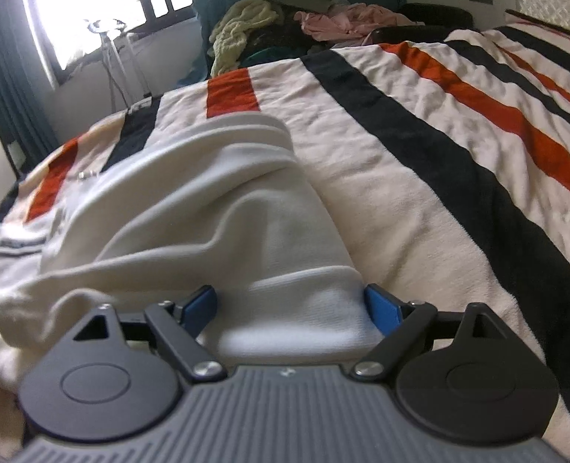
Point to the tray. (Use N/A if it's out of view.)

N/A

Find the striped bed blanket. Give the pixel, then the depth in cm. (Use N/A if it's out of view.)

(414, 150), 26.6 centimetres

